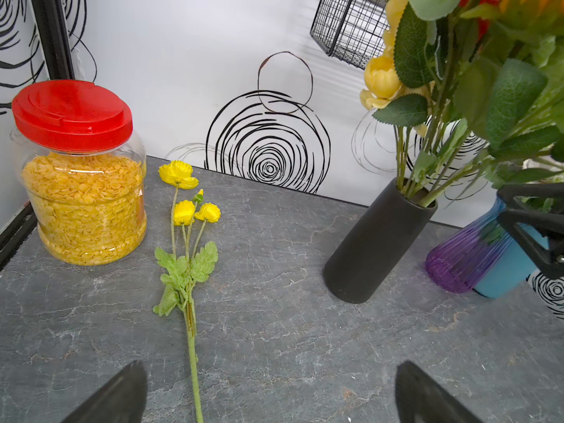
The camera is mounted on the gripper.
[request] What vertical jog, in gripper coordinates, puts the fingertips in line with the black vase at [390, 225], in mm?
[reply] Down 85 mm
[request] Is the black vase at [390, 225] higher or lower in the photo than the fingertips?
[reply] Higher
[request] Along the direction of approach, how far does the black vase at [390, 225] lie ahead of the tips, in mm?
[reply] 266 mm
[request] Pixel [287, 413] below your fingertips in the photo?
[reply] Yes
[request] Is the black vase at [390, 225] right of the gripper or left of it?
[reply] Right
